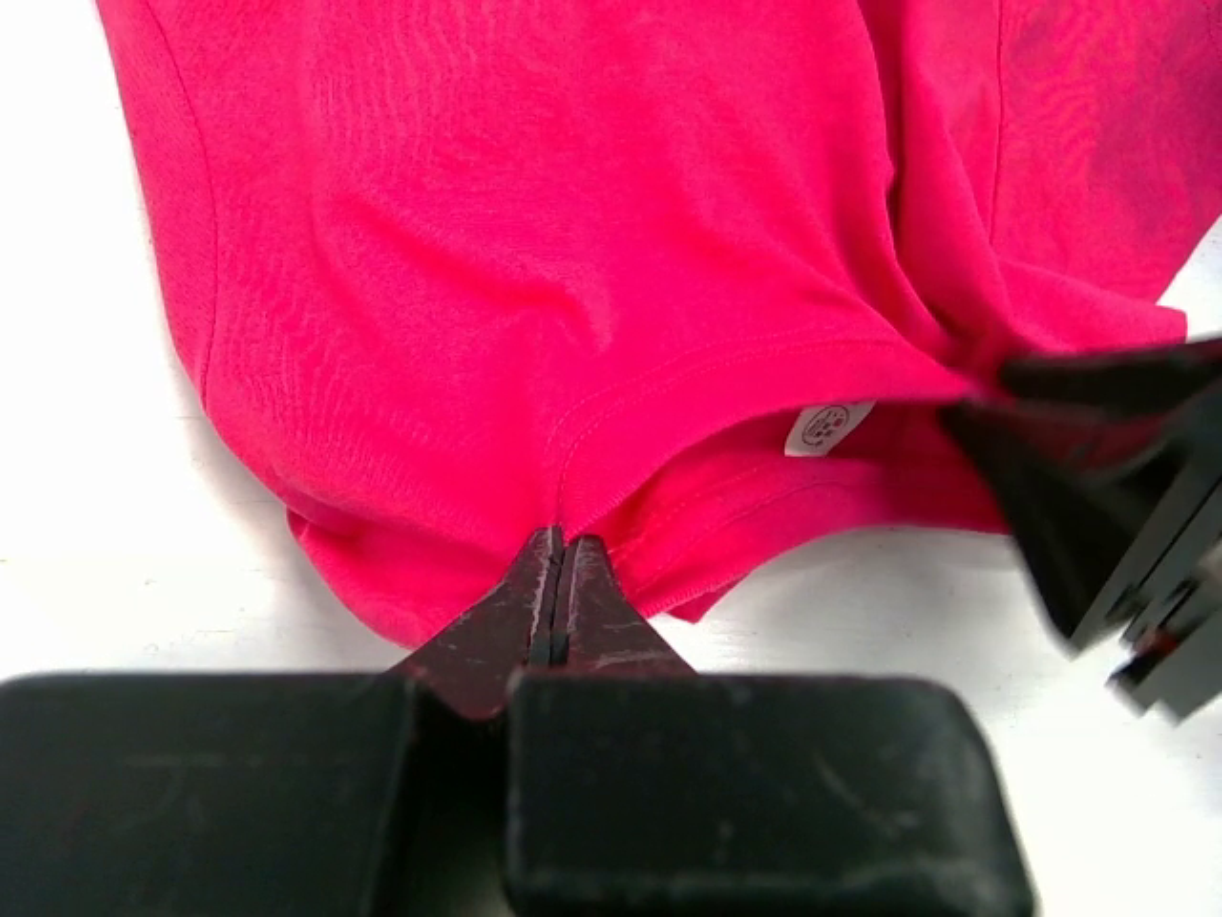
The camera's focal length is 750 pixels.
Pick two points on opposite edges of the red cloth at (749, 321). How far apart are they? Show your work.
Actual size ≈ 30.0 cm
Endpoints: (170, 321), (1180, 321)
Apparent size = 1180 - 170 = 1010 px
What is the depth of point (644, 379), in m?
0.19
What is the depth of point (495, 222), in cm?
19.7
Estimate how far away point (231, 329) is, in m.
0.18
